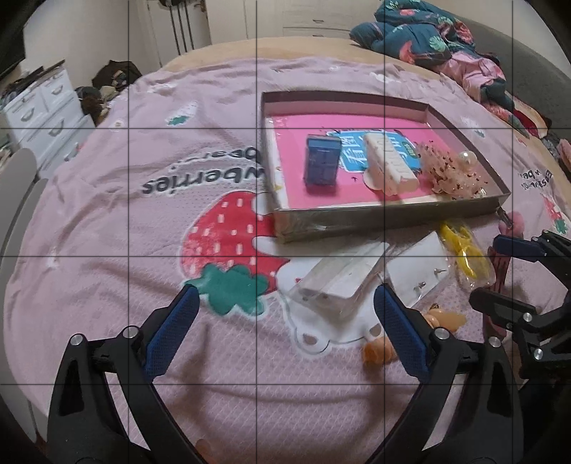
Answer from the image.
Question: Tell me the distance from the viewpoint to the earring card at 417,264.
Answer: It's about 0.141 m away.

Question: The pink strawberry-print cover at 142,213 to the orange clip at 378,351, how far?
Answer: The distance is about 0.236 m.

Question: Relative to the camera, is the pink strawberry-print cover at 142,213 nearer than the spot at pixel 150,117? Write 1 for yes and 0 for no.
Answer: 1

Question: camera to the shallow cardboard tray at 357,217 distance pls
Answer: Approximately 0.157 m.

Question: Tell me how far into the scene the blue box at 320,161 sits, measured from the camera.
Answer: I'd say 0.186 m.

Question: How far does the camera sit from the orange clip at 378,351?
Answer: Roughly 0.112 m.

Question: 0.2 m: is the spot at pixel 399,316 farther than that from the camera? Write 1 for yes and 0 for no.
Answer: 0

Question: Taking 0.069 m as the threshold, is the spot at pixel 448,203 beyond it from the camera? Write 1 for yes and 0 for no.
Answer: 1

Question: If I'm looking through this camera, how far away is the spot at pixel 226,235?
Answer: 0.176 m, roughly.

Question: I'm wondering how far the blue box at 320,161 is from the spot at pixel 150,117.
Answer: About 0.333 m, straight-line.

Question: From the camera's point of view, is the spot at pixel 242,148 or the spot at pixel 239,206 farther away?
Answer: The spot at pixel 242,148 is the farther one.

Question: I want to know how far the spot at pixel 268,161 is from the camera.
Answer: 0.222 m, roughly.

